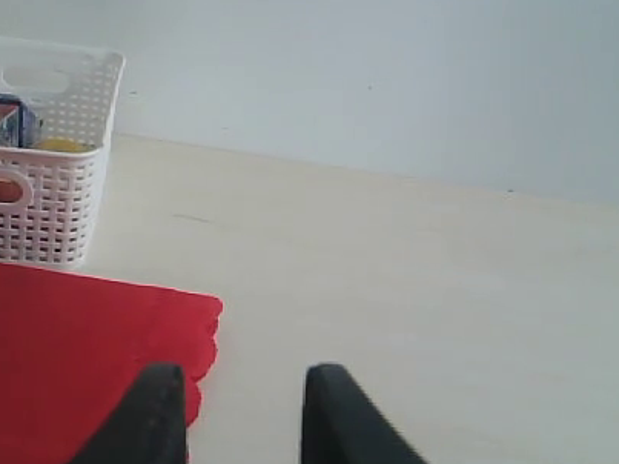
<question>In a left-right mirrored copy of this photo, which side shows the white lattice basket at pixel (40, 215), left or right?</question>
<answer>right</answer>
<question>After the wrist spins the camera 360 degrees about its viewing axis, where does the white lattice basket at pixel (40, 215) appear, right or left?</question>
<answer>left</answer>
